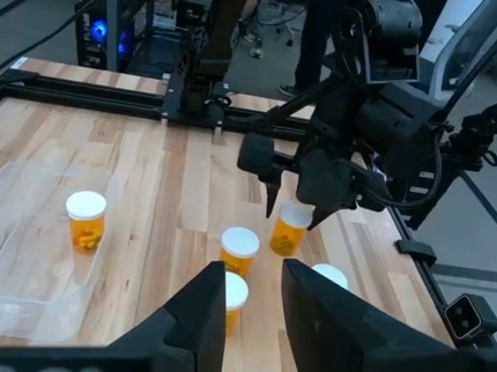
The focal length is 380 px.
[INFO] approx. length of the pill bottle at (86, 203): 3.0 inches.
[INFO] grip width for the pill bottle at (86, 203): 1.5 inches.
